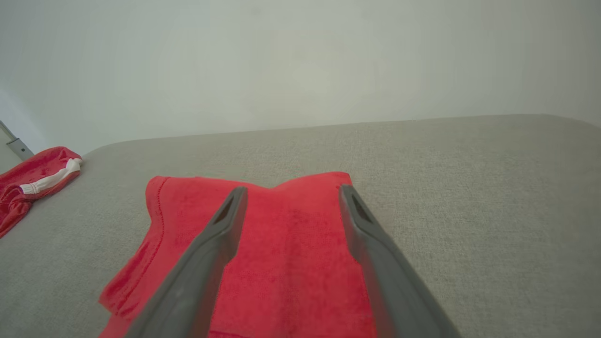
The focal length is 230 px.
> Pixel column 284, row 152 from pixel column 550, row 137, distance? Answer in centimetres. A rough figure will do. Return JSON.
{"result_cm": 36}
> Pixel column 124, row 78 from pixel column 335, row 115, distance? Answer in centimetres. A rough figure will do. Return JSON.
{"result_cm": 61}
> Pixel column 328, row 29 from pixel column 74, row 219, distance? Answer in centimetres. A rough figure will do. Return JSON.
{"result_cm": 54}
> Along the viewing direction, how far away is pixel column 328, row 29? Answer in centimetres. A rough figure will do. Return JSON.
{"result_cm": 46}
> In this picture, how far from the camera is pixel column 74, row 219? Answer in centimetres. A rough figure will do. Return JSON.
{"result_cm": 31}
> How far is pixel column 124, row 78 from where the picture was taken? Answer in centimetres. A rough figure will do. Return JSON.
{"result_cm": 64}
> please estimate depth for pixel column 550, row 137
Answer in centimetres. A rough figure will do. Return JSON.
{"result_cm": 29}
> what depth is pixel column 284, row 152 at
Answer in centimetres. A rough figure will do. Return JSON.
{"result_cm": 35}
